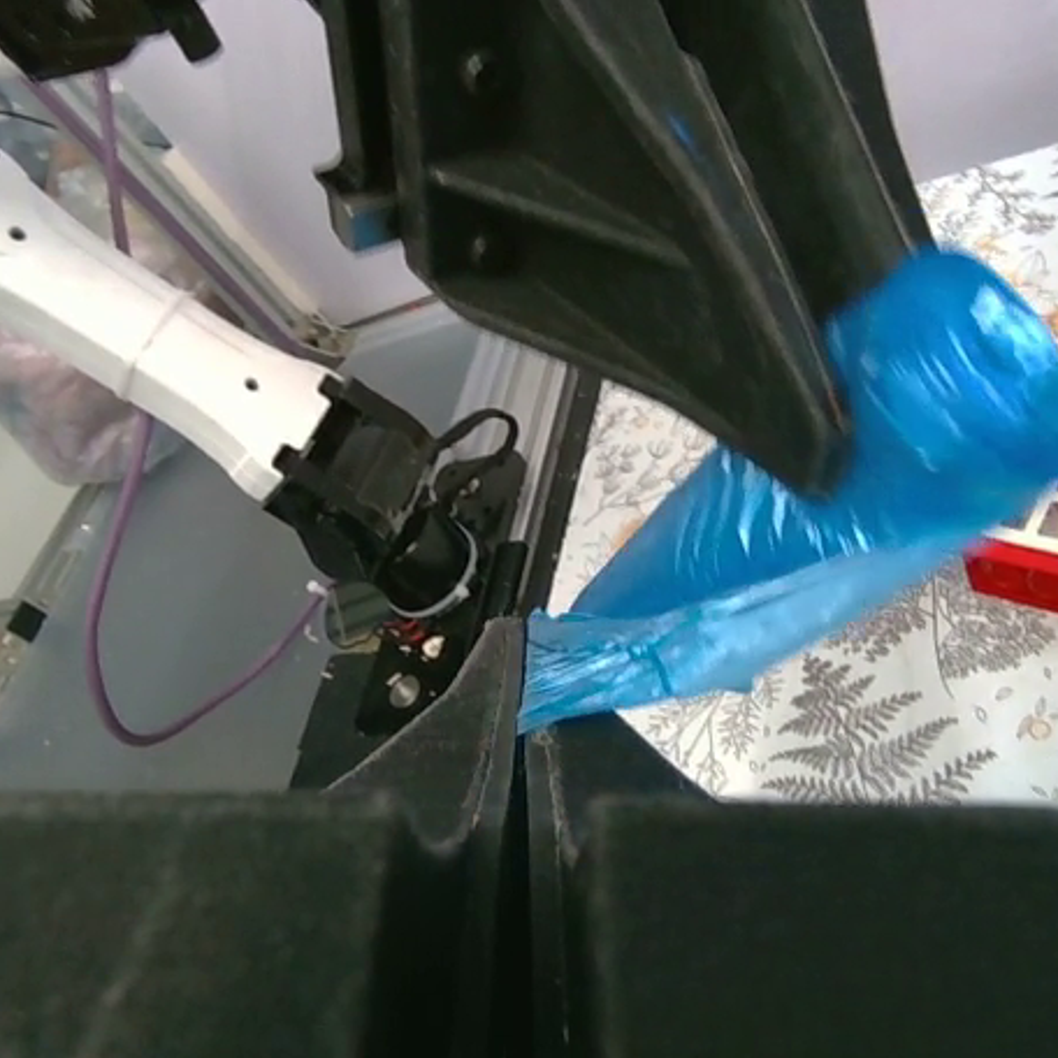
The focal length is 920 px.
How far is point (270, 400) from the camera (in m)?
0.445
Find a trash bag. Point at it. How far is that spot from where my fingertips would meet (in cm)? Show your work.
Where the fingertips would meet: pixel (523, 638), depth ≈ 14.9 cm
Trash bag: pixel (741, 574), depth ≈ 13.1 cm
Ahead = object depth − fingertip depth = 13.1 − 14.9 = -1.8 cm
Right of the fingertips ≈ 3.1 cm
Down from the fingertips ≈ -1.1 cm
Straight-line distance = √(ahead² + right² + down²) = √((-1.8)² + 3.1² + (-1.1)²) = 3.7 cm
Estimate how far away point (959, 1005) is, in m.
0.029
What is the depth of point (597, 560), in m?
0.517
